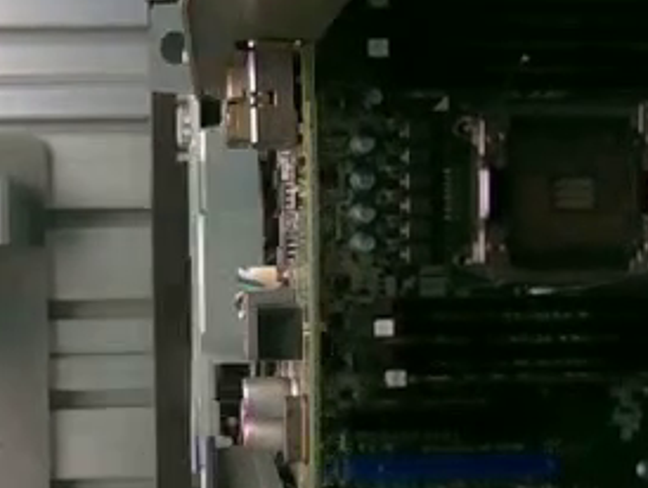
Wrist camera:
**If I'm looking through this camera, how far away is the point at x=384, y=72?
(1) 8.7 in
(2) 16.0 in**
2

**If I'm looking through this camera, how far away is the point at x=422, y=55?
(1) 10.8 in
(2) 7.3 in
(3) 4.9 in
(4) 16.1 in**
4

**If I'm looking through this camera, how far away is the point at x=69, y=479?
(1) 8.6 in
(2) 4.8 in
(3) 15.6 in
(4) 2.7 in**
3

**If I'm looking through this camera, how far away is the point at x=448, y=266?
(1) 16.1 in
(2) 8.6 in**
1

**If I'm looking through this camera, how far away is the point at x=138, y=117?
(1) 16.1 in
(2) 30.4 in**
1

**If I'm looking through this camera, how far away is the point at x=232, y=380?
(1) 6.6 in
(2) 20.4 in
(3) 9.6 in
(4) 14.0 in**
3

